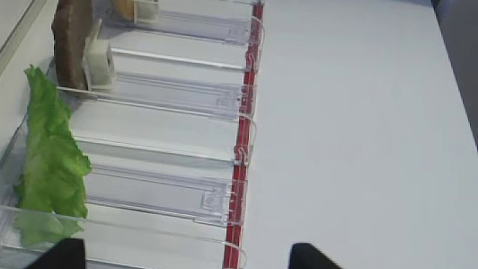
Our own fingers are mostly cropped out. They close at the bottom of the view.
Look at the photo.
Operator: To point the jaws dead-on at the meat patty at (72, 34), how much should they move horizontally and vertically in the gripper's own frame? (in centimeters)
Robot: 8.7 to the left; 4.3 up
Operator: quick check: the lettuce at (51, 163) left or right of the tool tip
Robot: left
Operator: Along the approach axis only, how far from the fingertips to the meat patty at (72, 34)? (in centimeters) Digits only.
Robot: 23.7
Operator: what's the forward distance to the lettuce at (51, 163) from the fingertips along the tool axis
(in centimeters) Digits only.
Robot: 14.6
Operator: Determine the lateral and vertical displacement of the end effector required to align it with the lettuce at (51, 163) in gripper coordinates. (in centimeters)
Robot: 8.4 to the left; 2.5 down
